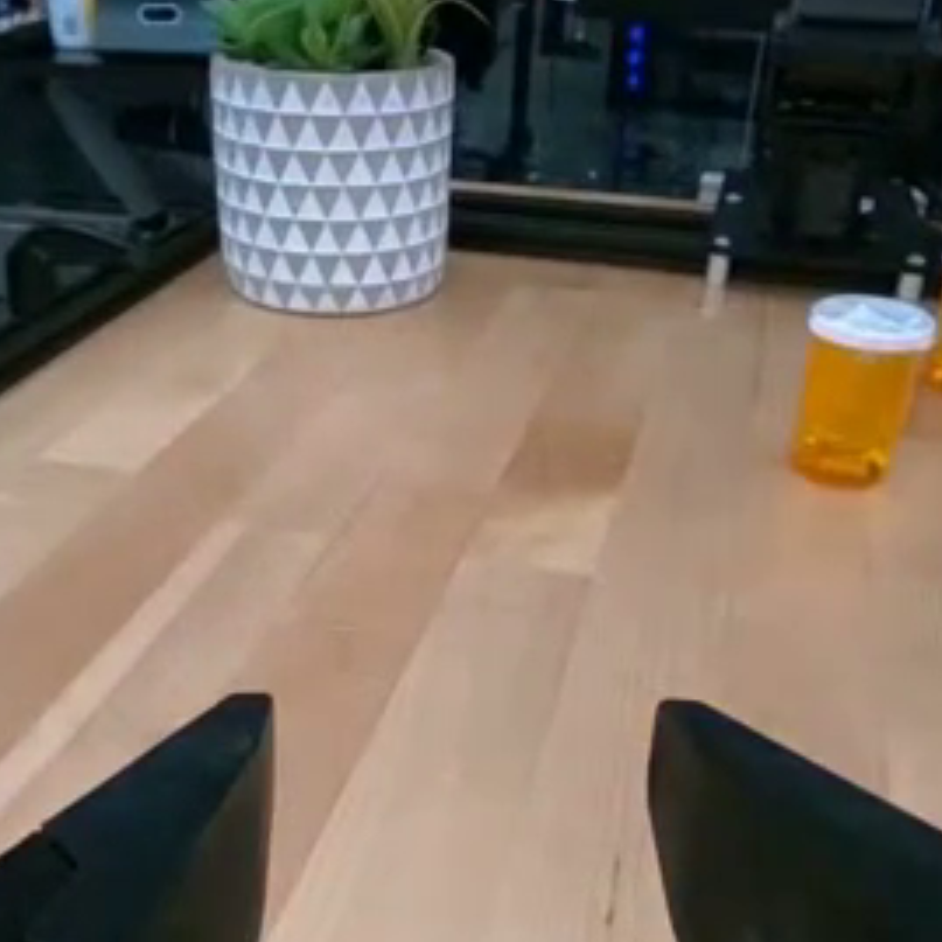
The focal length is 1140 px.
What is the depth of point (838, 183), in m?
0.65
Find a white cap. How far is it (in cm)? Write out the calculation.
Position in the image: (873, 323)
Opposite edges: (810, 323), (933, 323)
Size in pixels = 933 - 810 = 123 px
True size ~ 4.6 cm
Distance = focal length * true size / size in pixels = 1140 * 4.6 / 123 = 42.6 cm
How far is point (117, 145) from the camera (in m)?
2.04
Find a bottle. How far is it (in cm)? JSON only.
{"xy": [71, 26], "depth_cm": 192.9}
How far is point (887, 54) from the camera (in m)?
0.59
